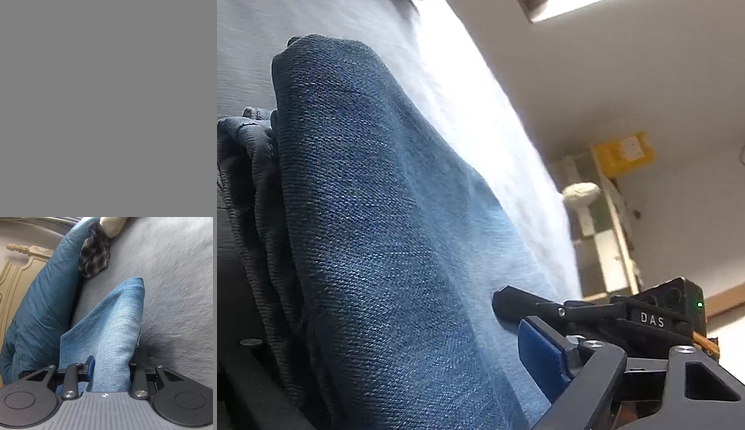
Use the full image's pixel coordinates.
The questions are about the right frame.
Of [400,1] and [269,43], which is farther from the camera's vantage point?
[400,1]

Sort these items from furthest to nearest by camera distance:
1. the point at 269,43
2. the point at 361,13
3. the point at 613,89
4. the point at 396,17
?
the point at 613,89 → the point at 396,17 → the point at 361,13 → the point at 269,43

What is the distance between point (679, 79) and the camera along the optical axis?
181.0cm

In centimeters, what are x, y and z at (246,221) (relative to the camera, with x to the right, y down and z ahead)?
(-6.5, 0.1, 10.3)

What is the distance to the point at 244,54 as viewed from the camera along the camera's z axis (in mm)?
201

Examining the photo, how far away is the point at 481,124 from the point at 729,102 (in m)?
1.933

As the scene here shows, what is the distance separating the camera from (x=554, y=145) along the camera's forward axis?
81.67 inches

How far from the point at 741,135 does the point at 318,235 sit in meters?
2.660

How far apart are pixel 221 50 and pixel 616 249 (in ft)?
5.759

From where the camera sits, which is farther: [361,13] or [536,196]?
[536,196]

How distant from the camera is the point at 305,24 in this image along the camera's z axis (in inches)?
10.88

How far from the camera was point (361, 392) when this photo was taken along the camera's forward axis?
0.082m

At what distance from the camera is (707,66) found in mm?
1753

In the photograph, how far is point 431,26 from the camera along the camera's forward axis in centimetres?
60.5

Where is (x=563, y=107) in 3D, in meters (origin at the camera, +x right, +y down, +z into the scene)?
(0.401, -0.508, 1.904)

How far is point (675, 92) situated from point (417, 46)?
5.825 ft

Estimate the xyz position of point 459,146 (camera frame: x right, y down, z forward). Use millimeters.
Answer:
(-27, -86, 520)

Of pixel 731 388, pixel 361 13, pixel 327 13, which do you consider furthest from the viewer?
pixel 361 13

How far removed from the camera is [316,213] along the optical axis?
9.1cm

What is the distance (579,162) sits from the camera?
208.8 cm

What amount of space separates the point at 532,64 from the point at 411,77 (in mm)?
1398

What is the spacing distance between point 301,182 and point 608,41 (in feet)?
5.993

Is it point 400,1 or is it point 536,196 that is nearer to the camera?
point 400,1
